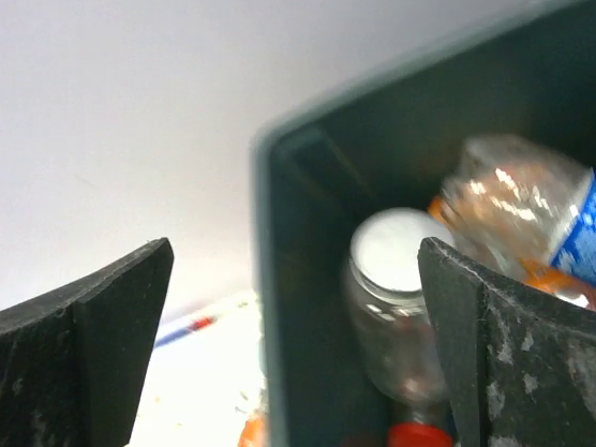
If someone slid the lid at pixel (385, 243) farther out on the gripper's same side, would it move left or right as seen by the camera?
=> Right.
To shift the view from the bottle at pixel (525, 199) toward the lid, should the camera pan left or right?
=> Left.
